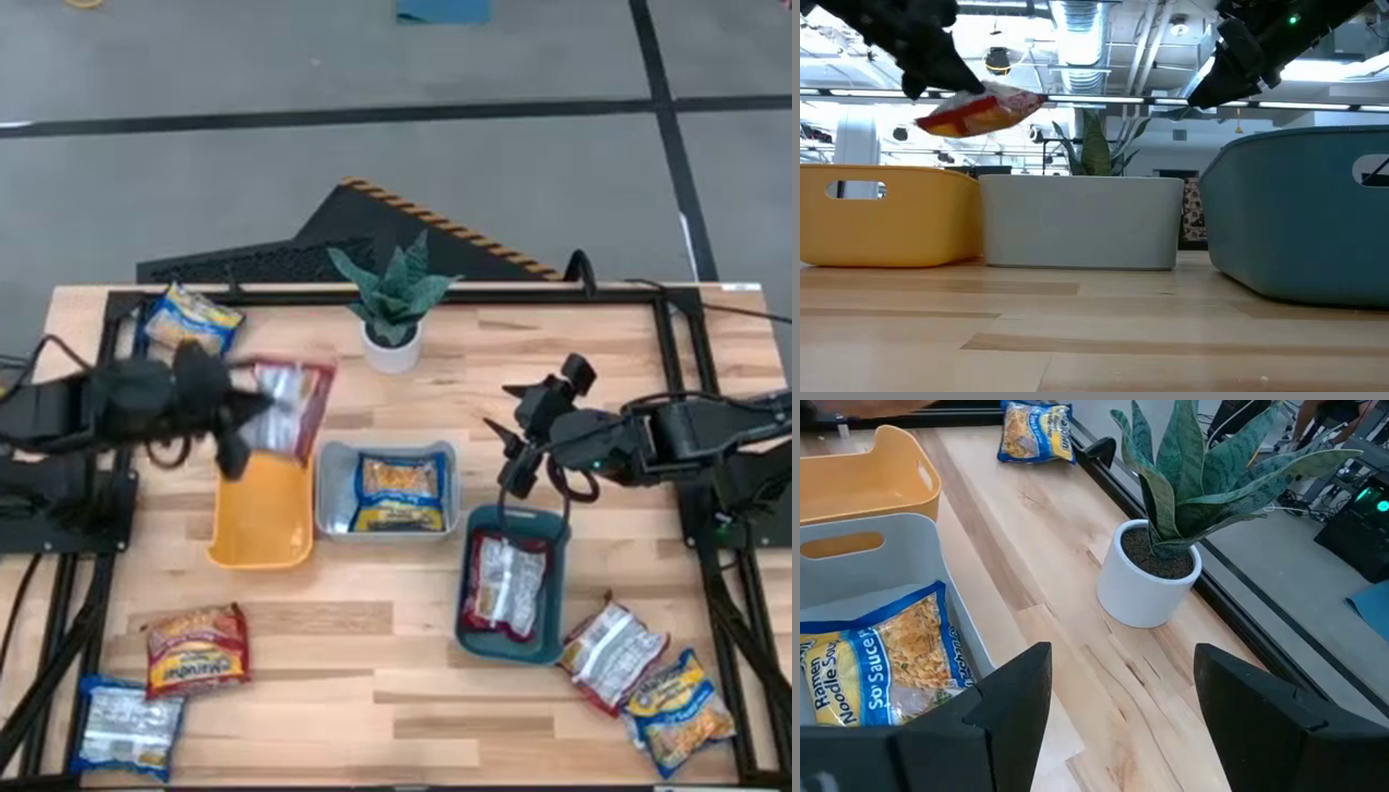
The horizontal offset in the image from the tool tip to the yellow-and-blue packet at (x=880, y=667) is 15.9 centimetres left.
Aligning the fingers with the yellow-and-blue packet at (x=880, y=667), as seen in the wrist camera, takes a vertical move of 7.8 centimetres down.
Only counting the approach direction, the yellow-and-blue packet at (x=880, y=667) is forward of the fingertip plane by 12.0 centimetres.
